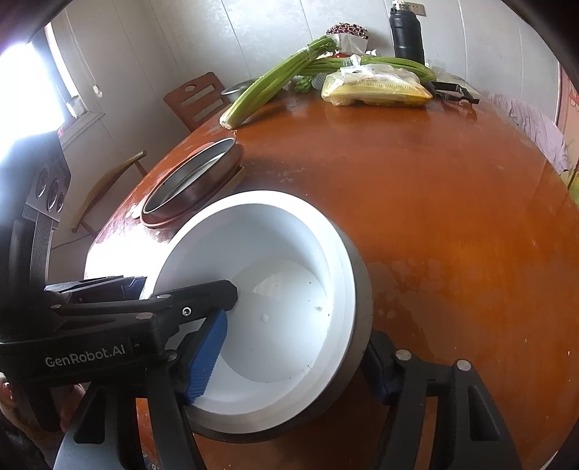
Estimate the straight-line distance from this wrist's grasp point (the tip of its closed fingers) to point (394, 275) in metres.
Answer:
0.079

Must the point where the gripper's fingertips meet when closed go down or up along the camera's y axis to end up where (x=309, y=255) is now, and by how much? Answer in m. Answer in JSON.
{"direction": "up", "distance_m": 0.035}

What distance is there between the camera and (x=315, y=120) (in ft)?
1.073

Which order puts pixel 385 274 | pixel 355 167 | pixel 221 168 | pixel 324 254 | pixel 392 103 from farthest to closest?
pixel 392 103
pixel 355 167
pixel 221 168
pixel 385 274
pixel 324 254

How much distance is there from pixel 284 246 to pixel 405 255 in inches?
3.67

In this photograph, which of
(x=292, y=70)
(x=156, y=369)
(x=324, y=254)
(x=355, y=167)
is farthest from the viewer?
(x=292, y=70)

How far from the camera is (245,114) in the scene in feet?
1.263

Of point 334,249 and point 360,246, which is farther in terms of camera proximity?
point 360,246

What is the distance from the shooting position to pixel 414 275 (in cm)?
13.8

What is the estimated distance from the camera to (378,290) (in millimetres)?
140

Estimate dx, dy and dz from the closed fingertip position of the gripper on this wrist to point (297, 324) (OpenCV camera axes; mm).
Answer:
(5, 3, -13)

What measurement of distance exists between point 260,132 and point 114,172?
2.809 feet

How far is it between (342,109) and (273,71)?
0.184m

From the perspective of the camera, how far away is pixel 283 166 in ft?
0.842

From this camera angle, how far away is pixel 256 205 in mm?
110

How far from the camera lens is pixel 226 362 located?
11.9 cm

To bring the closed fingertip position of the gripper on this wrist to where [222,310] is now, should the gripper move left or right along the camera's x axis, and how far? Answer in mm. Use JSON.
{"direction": "left", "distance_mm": 36}

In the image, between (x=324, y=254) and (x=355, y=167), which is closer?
(x=324, y=254)

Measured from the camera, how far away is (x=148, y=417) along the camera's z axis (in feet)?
0.382

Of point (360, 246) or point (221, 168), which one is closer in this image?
point (360, 246)

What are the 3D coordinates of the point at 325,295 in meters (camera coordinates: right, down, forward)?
(0.021, 0.023, 0.118)

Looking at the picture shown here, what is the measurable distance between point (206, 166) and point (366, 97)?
0.990 feet

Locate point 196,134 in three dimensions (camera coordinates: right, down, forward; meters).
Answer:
(-0.226, -0.298, 0.470)

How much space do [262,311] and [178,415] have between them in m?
0.084

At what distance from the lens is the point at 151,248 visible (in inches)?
9.24

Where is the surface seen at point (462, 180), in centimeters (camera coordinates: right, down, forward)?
(19.0, -7.9, 17.6)

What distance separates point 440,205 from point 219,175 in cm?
20.9
